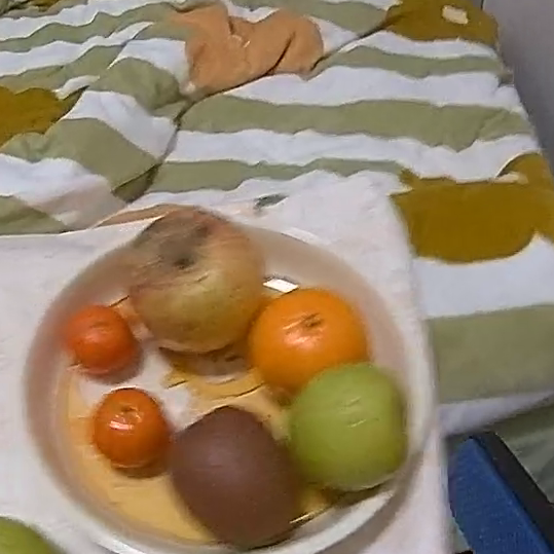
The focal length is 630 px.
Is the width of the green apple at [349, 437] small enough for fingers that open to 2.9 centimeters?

nope

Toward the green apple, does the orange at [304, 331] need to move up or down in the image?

down

